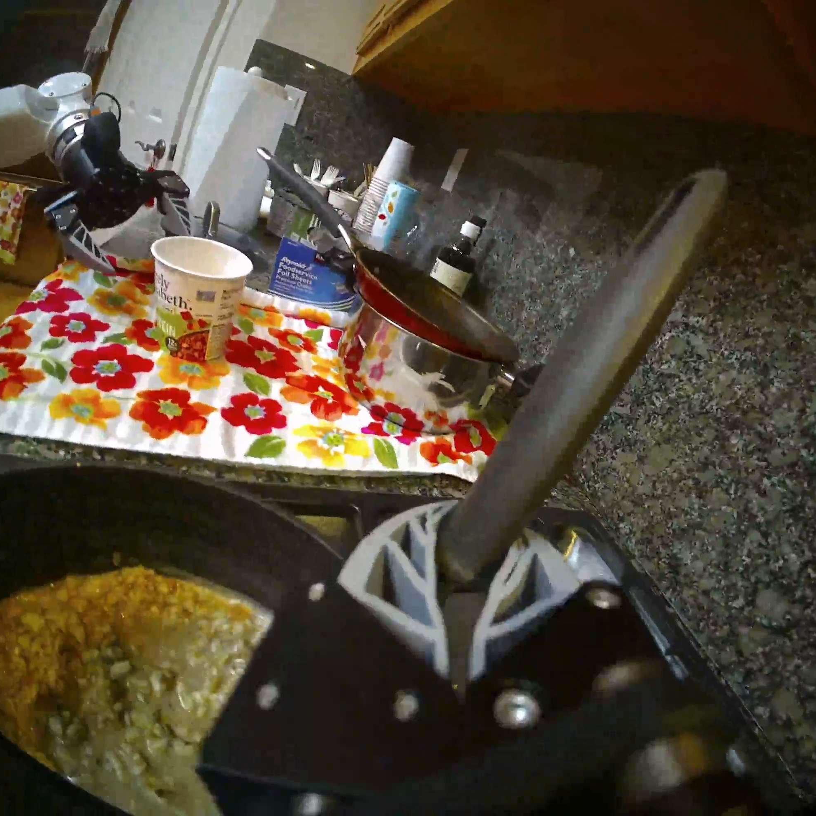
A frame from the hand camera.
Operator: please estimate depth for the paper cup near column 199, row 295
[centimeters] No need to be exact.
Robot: 32 cm
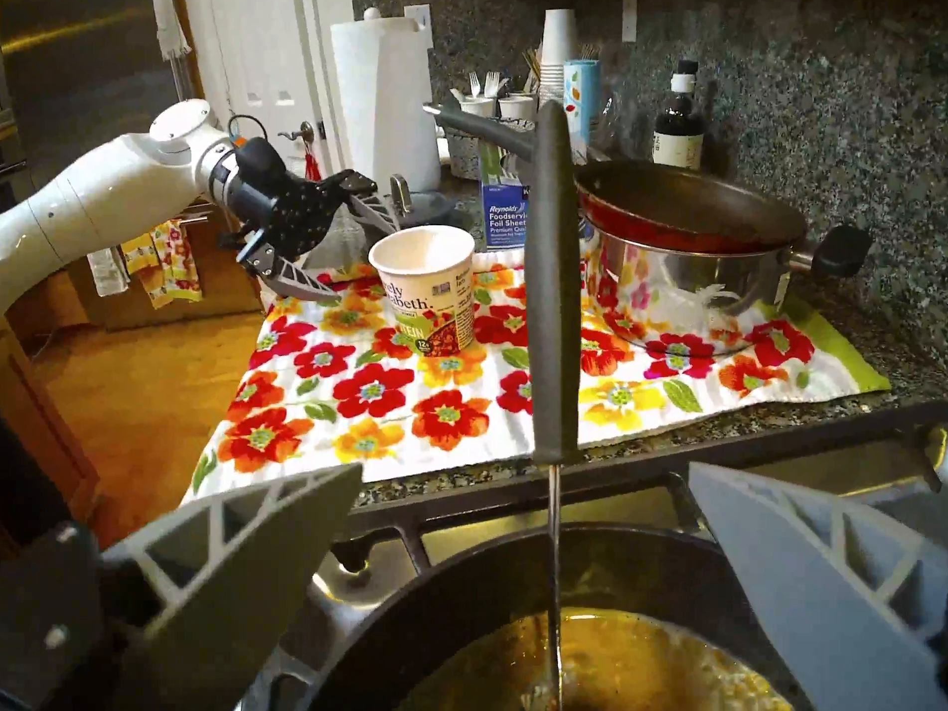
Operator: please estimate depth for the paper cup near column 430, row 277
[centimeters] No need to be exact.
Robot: 38 cm
